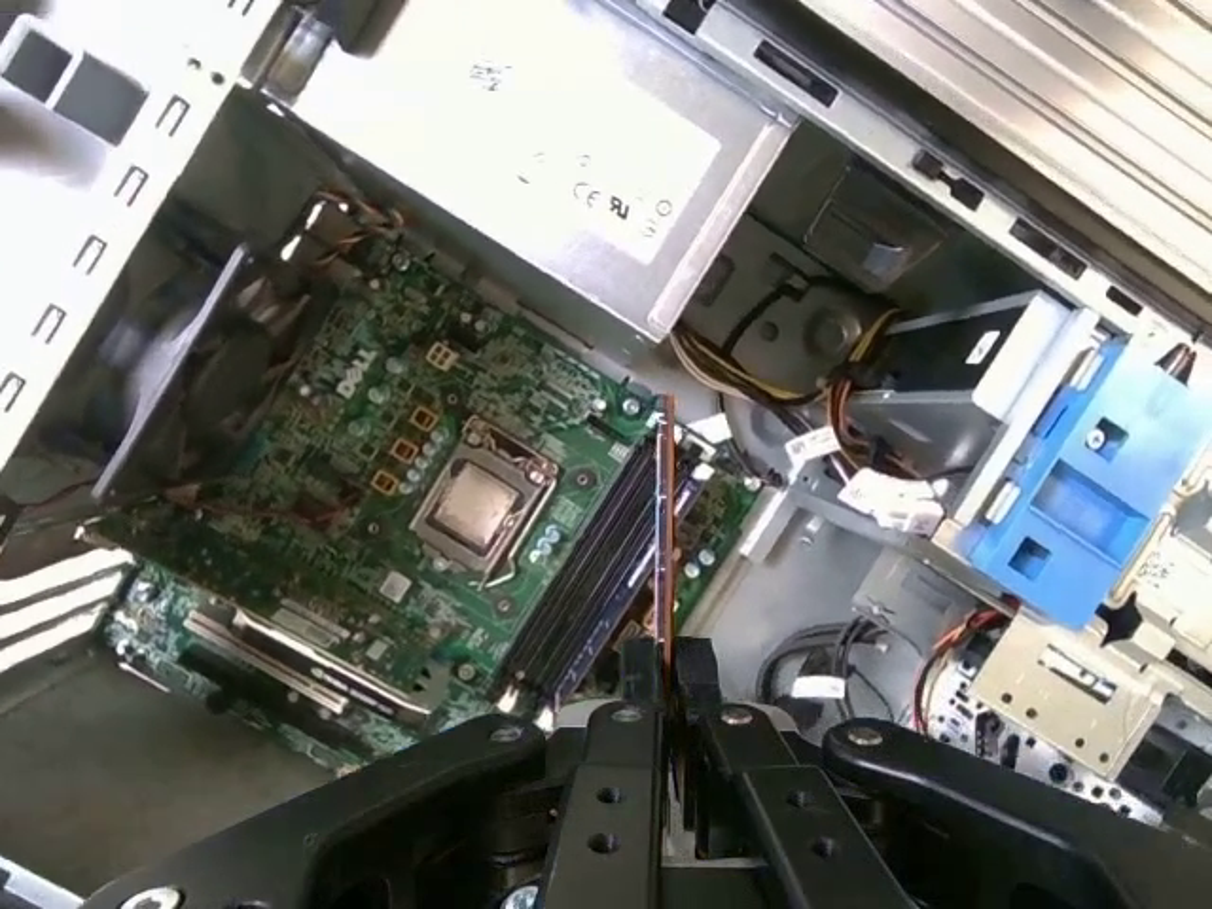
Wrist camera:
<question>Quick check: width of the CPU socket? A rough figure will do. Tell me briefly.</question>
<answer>Around 50mm across.</answer>
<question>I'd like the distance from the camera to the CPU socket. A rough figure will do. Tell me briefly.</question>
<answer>Depth: 368mm.</answer>
